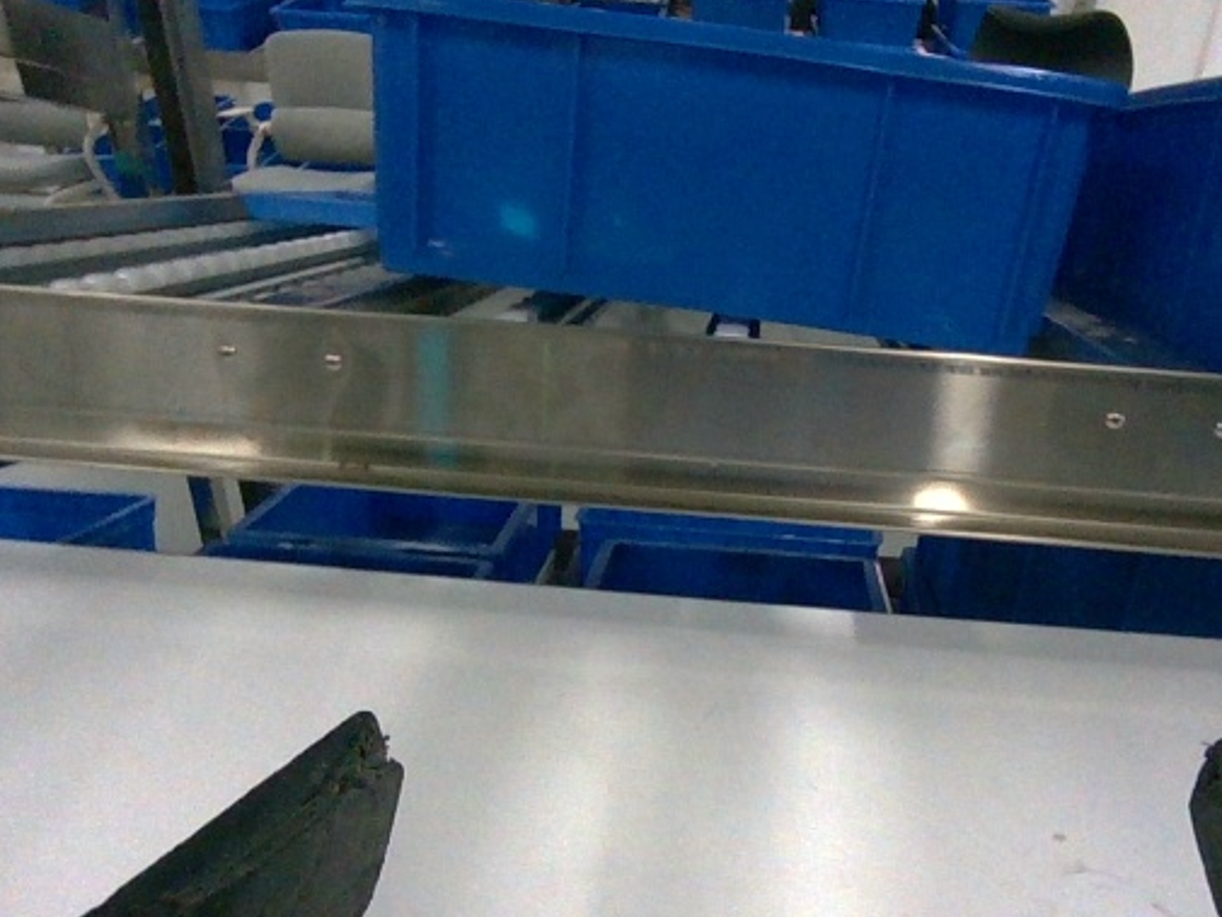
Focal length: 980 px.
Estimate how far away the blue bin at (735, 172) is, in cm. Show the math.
Physical size ≈ 42.9 cm
Endpoints: (379, 122), (1069, 219)
Size in pixels = sqrt((1069 - 379)^2 + (219 - 122)^2) = 697 px
Depth = focal length * physical size / size in pixels = 980 * 42.9 / 697 = 60.3 cm
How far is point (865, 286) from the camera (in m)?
0.619
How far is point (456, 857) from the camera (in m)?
0.425
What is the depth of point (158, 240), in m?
0.981
